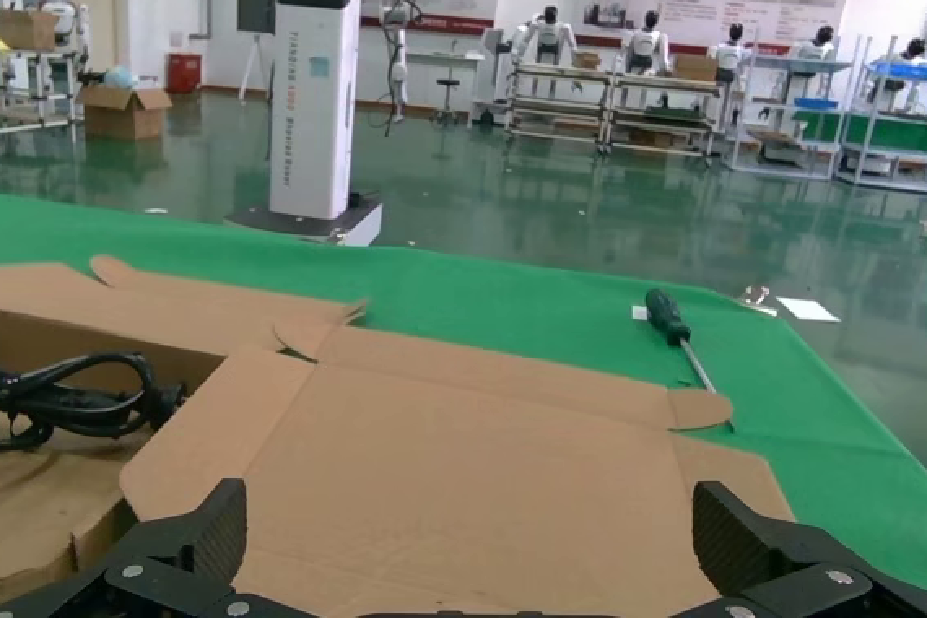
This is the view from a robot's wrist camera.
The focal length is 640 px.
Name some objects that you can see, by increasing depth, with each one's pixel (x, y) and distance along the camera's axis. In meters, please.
screwdriver: [662, 311], 0.656 m
white paper: [809, 309], 3.004 m
humanoid robot: [796, 83], 5.849 m
humanoid robot: [731, 56], 5.961 m
humanoid robot: [644, 51], 6.351 m
humanoid robot: [552, 34], 6.365 m
metal workbench: [574, 121], 6.499 m
red box: [182, 75], 7.009 m

